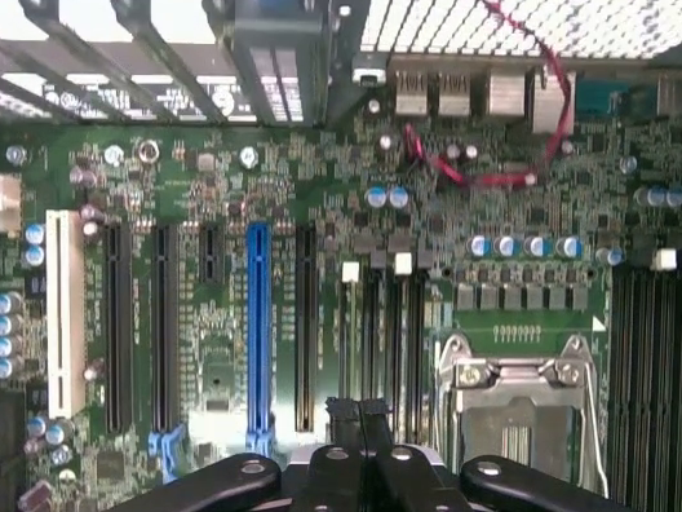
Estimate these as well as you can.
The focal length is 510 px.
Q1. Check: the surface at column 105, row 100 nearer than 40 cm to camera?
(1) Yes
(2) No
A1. (1)

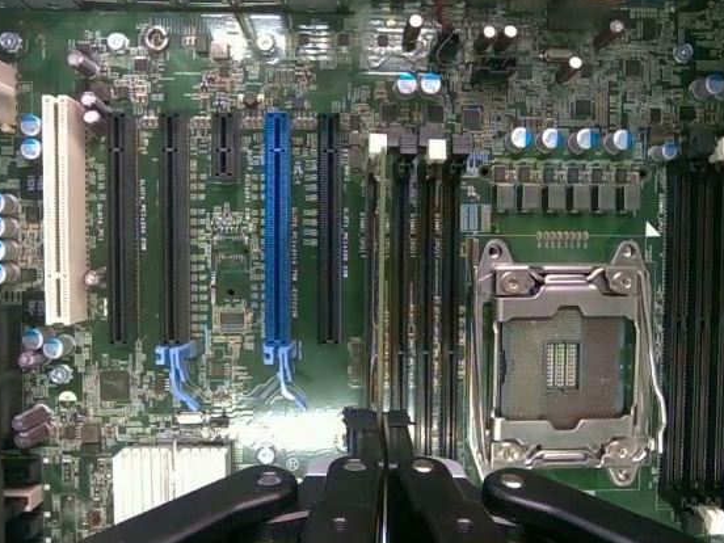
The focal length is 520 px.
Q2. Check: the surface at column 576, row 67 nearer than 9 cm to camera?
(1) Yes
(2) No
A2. (2)

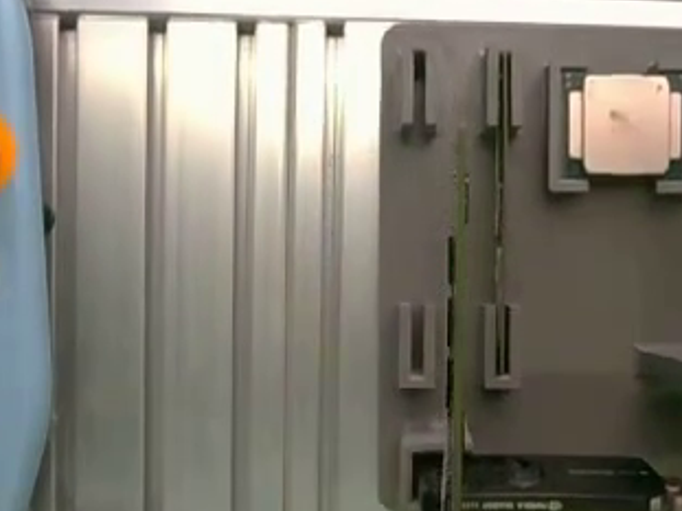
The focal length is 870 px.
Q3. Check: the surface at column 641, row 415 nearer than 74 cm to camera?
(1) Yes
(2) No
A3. (1)

